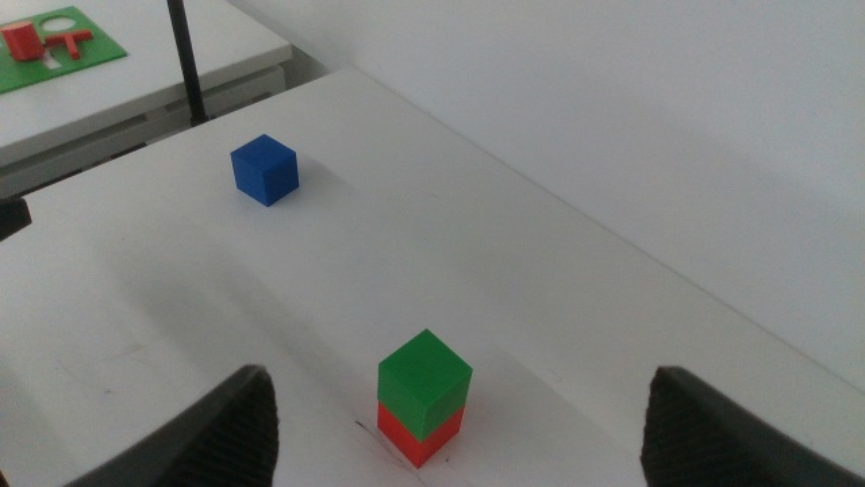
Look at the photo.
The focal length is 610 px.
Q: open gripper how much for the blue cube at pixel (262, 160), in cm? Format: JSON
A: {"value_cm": 8.0}
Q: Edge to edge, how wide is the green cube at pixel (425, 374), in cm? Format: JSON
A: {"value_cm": 6.7}
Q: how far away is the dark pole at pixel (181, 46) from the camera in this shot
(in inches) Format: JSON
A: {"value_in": 31.0}
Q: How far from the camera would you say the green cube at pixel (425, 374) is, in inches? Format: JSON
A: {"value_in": 16.8}
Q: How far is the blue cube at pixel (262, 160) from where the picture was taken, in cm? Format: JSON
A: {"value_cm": 66.4}
